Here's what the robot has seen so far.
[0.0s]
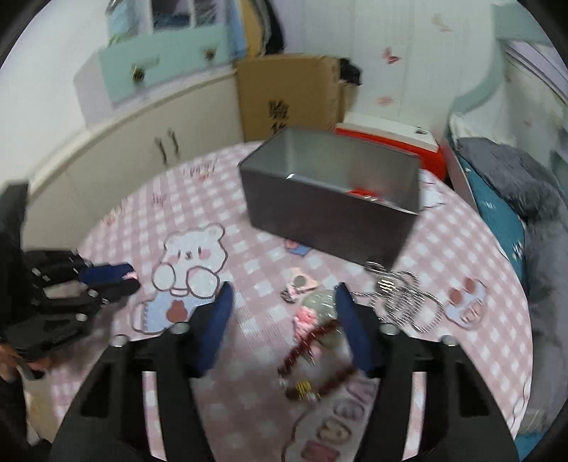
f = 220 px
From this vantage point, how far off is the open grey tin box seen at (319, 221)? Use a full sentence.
Along the camera's viewing axis, the open grey tin box seen at (319, 221) is 165 millimetres out.
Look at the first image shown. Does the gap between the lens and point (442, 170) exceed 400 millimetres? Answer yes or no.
Yes
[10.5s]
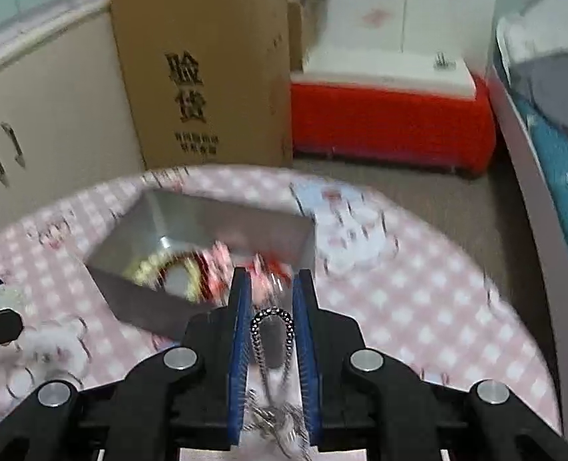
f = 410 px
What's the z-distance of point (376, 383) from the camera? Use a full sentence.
Point (376, 383) is at a depth of 70 millimetres.
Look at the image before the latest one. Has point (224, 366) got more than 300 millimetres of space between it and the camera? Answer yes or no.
No
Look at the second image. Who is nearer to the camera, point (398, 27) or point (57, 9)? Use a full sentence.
Weighing point (398, 27) against point (57, 9) for camera distance, the nearer is point (57, 9).
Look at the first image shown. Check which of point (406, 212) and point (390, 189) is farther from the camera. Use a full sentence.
Comparing point (406, 212) with point (390, 189), the object at greater depth is point (390, 189).
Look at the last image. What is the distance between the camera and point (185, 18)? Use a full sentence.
The range from the camera to point (185, 18) is 945 millimetres.
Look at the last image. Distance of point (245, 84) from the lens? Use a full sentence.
Point (245, 84) appears at a camera distance of 1066 millimetres.
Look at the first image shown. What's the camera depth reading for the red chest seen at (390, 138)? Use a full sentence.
The camera is separated from the red chest seen at (390, 138) by 1143 millimetres.
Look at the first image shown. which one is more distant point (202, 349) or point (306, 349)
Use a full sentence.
In terms of distance to the camera, between point (202, 349) and point (306, 349) the larger belongs to point (306, 349).
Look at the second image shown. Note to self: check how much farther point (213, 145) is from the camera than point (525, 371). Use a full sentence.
The distance from the camera to point (213, 145) exceeds that to point (525, 371) by 972 millimetres.
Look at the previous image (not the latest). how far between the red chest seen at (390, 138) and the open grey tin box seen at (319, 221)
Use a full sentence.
The red chest seen at (390, 138) and the open grey tin box seen at (319, 221) sit about 1289 millimetres from each other.
